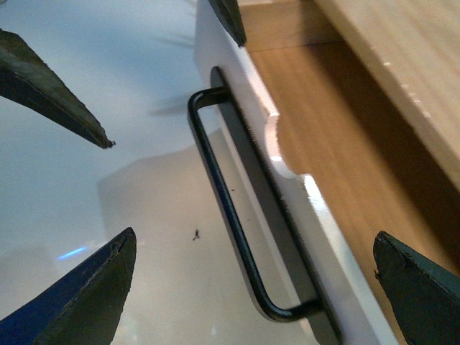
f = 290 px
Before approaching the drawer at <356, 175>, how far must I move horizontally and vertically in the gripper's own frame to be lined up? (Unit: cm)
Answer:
10.1 to the right; 5.3 down
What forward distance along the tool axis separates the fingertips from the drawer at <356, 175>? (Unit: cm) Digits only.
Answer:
13.7
